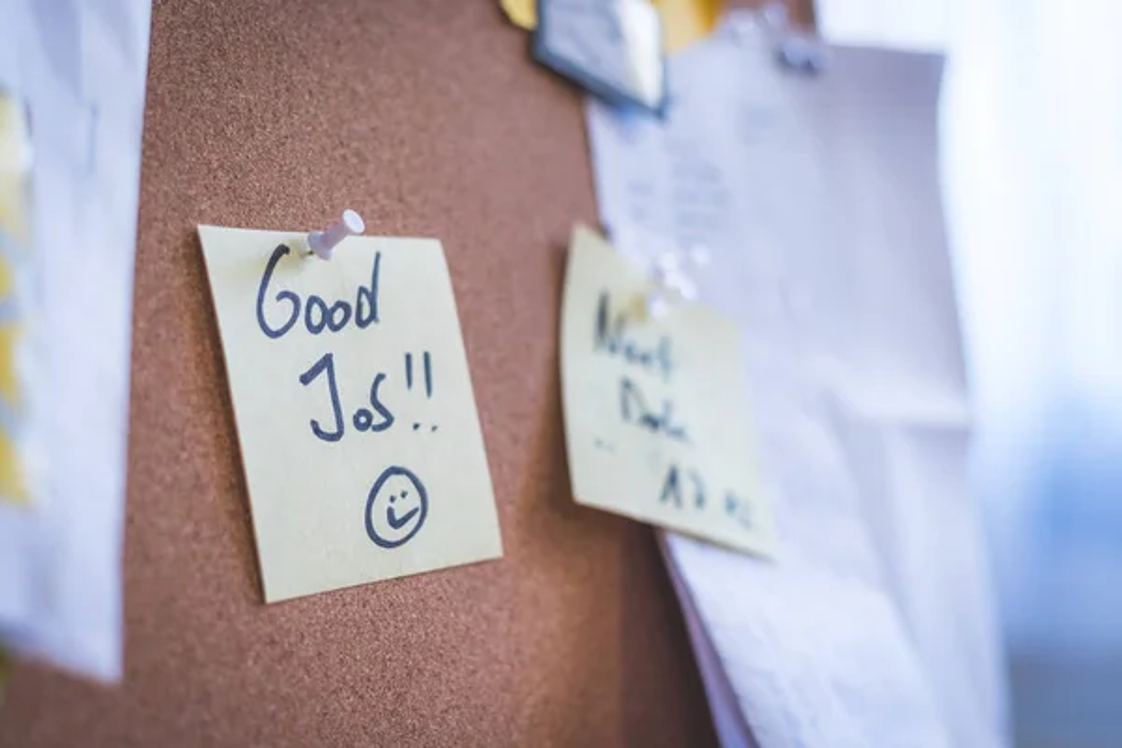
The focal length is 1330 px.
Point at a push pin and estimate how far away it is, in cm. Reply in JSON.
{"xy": [674, 279], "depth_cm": 34.0}
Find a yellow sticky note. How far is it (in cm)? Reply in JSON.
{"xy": [352, 410], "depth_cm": 26.4}
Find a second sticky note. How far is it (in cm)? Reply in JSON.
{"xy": [655, 406], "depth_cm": 32.8}
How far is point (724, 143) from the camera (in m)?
0.381
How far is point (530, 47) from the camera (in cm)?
33.0
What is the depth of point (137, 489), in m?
0.238
